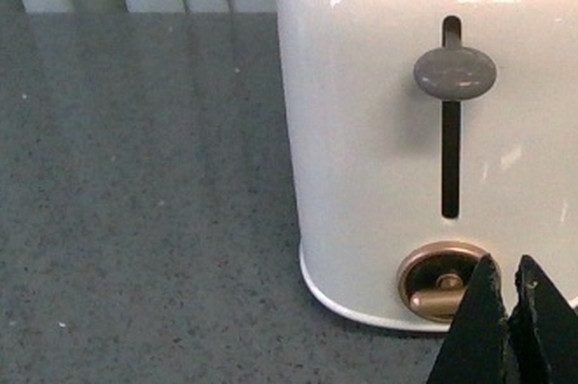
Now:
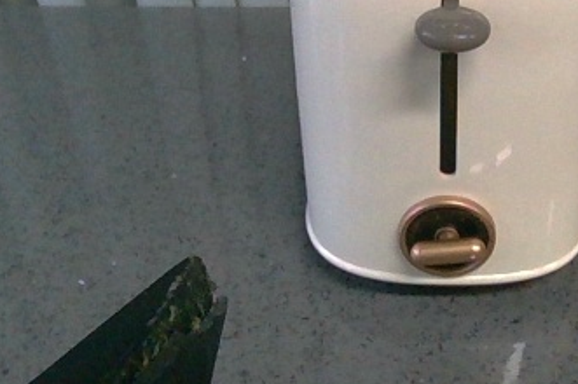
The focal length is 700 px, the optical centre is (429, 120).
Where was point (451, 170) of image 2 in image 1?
[454, 214]
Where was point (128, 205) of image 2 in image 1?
[113, 235]
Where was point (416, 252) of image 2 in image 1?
[416, 301]
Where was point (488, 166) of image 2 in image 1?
[493, 210]
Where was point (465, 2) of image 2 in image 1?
[468, 41]
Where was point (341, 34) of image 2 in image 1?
[333, 72]
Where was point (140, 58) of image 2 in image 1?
[129, 70]
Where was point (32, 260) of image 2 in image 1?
[10, 300]
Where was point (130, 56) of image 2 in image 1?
[118, 68]
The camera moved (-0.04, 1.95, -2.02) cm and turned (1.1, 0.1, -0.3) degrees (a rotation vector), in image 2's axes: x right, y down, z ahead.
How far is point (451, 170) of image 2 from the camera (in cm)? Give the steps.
Match in image 1: (454, 214)
Lens distortion: small
With the camera's turn undone = (454, 214) rotated by (-1.1, -0.1, 0.3) degrees = (452, 228)
Parallax in y = 228 - 170 = 58 px
Pixels from centre = 228 - 120 = 108 px
Depth = (focal length * move down - pixels from centre * move ahead) / parallax = (700 * 1.95 - 108 * (-2.02)) / 58 = (1365 - (-218.16)) / 58 = 1583.16 / 58 = 27.3 cm
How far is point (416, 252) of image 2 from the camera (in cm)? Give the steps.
Match in image 1: (416, 301)
Lens distortion: small
With the camera's turn undone = (416, 301) rotated by (-1.1, -0.1, 0.3) degrees = (414, 315)
Parallax in y = 315 - 252 = 63 px
Pixels from centre = 315 - 120 = 195 px
Depth = (focal length * move down - pixels from centre * move ahead) / parallax = (700 * 1.95 - 195 * (-2.02)) / 63 = (1365 - (-393.9)) / 63 = 1758.9 / 63 = 27.9 cm
